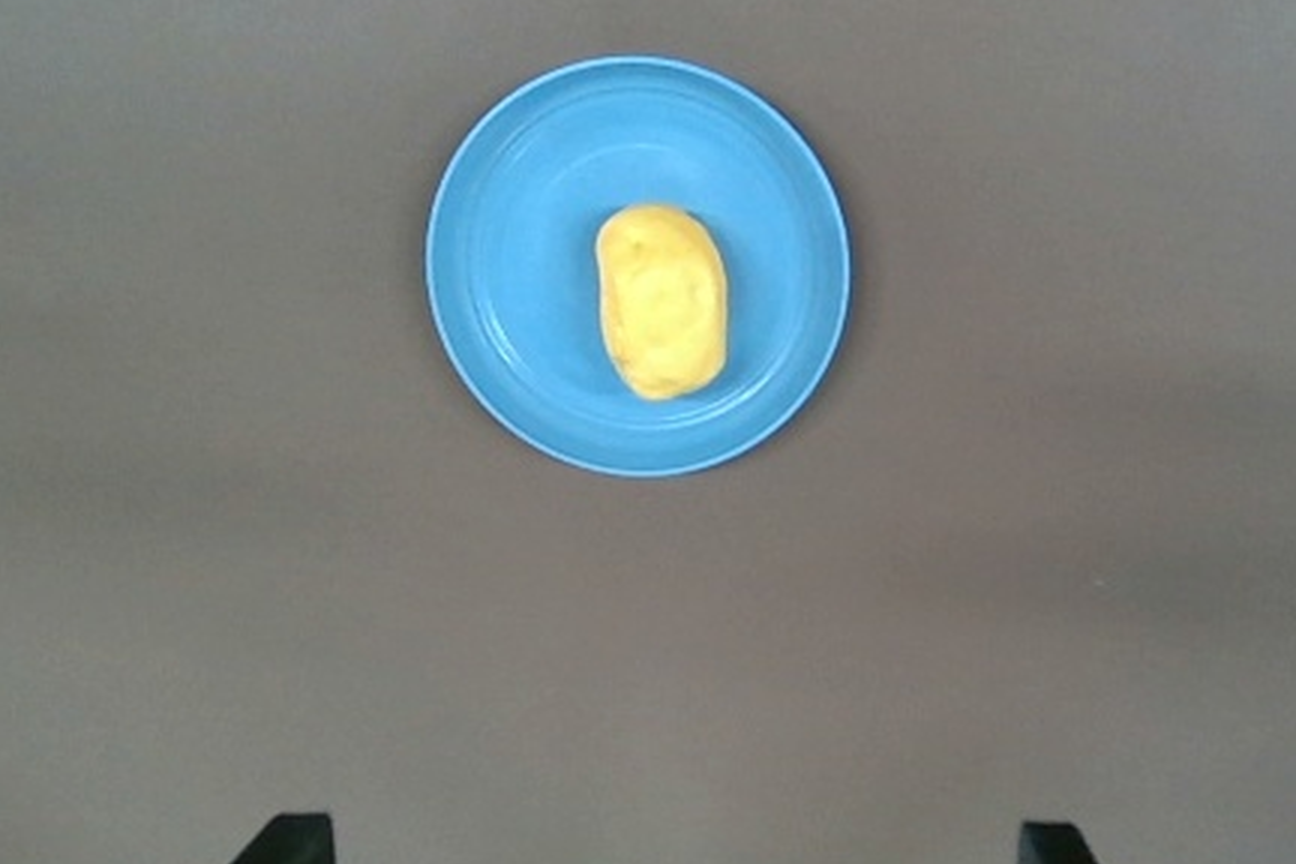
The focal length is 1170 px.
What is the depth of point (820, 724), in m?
0.638
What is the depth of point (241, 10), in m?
0.540
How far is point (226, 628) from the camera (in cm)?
63.1
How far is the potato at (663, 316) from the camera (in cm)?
53.6
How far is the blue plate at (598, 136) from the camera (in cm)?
55.4
